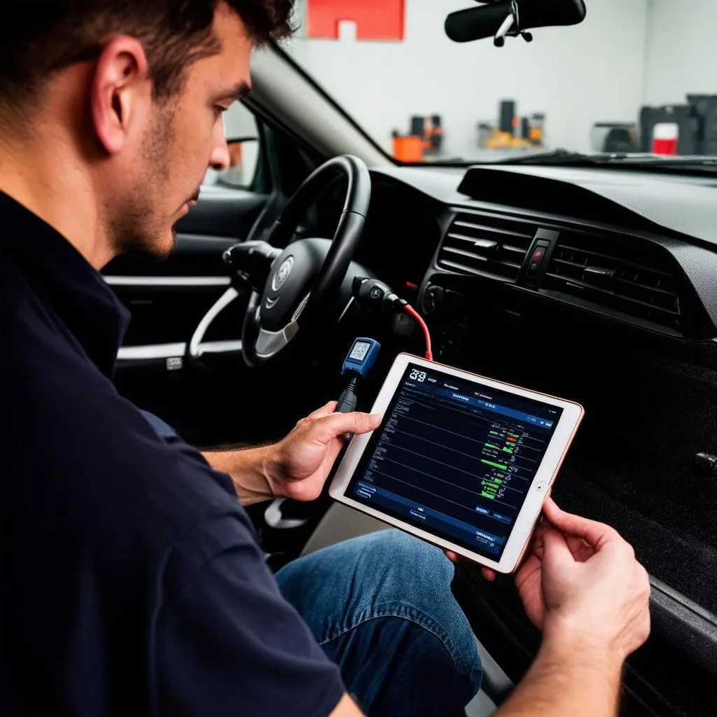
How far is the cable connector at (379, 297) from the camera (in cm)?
138.4
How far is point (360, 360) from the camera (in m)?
1.218
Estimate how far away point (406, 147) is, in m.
6.207
